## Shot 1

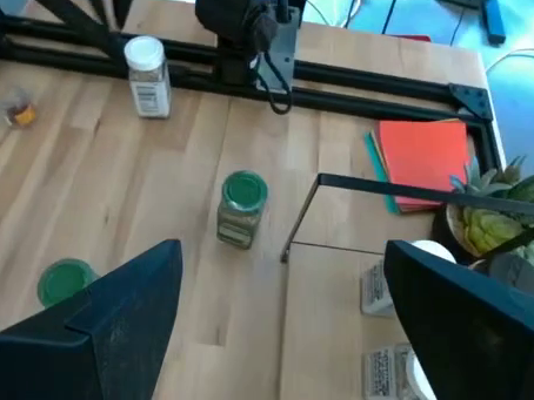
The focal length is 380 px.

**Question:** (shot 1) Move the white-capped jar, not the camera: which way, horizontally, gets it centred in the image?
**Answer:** right

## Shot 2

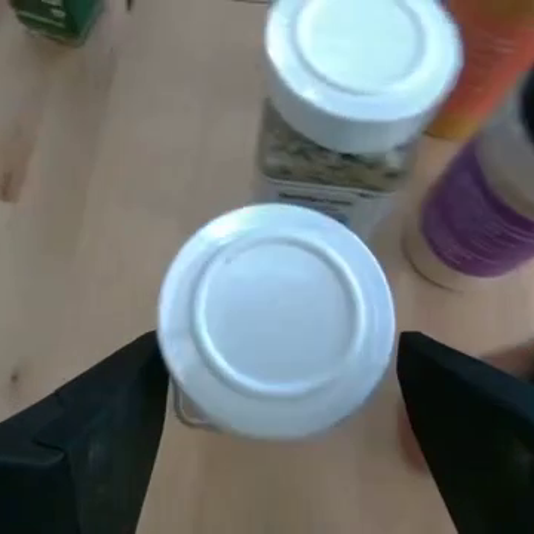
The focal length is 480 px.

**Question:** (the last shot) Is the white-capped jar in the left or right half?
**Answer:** right

